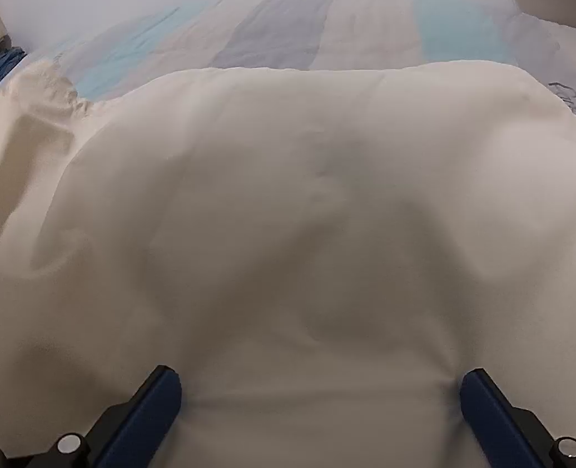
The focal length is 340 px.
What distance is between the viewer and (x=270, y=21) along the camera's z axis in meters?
0.492

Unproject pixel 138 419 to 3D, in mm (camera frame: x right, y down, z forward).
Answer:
(-45, 52, 83)

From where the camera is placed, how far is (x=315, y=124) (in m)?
0.158

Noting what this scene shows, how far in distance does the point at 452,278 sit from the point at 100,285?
0.494ft

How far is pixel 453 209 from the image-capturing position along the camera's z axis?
0.130m

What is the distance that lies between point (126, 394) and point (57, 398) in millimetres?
38

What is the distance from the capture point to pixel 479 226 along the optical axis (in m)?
0.126

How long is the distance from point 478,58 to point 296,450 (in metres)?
0.497

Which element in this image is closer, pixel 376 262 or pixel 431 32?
pixel 376 262

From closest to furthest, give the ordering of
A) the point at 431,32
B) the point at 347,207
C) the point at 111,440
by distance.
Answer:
the point at 111,440
the point at 347,207
the point at 431,32

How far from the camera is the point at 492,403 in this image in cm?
8.2

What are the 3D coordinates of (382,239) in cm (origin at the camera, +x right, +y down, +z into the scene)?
(3.7, 0.2, 13.1)

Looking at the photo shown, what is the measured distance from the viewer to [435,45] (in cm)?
39.7

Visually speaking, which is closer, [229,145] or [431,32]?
[229,145]

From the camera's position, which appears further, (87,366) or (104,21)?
(104,21)

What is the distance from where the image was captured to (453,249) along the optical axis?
123mm

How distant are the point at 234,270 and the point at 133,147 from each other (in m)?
0.096

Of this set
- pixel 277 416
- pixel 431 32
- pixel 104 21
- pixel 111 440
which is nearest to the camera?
pixel 111 440

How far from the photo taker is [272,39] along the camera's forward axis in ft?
1.449

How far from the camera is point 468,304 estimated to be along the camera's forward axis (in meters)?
0.115

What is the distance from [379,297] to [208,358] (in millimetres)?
70

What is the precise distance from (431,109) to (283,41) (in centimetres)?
35.6

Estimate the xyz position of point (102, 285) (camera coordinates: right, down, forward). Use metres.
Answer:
(-0.086, 0.021, 0.140)
